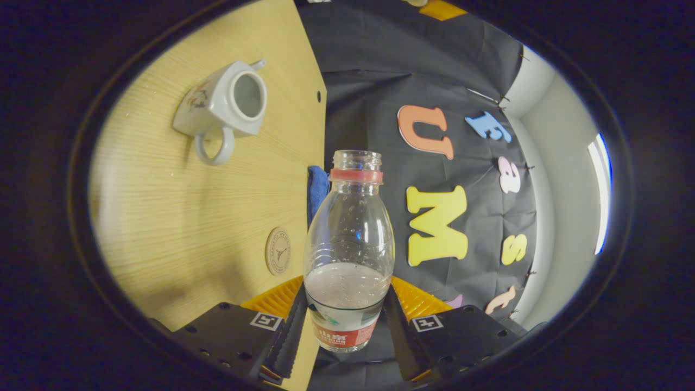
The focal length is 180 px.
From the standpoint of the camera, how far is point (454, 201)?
688mm

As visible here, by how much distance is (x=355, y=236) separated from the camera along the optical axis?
0.094 meters

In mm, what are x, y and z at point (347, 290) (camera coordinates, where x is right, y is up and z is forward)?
(-1, -60, 90)

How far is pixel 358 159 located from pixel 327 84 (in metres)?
0.955

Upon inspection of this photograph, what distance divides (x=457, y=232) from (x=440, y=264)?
18.1 cm

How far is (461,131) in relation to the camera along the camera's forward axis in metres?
0.769

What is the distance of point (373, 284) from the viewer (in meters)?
0.093

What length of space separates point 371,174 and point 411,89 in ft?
3.349

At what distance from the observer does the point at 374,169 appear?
10.2 centimetres

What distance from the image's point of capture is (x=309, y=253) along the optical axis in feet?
0.336

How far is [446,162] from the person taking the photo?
0.728 meters

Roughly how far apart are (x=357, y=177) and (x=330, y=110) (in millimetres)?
805

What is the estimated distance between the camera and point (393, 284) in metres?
0.115

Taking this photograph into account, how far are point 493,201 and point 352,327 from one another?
3.267ft

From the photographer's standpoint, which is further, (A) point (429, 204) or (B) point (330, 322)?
(A) point (429, 204)

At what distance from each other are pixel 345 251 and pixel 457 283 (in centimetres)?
82.8

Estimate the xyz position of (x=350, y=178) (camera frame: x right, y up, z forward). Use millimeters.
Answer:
(1, 13, 98)

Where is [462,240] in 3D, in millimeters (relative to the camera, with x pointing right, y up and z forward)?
(519, -213, 653)

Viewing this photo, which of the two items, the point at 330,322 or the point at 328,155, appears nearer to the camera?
the point at 330,322

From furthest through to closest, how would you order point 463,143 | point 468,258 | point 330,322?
point 463,143, point 468,258, point 330,322

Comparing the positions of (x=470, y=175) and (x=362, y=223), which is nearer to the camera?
(x=362, y=223)

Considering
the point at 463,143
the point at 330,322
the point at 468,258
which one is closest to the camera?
the point at 330,322

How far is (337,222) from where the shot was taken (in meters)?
0.097
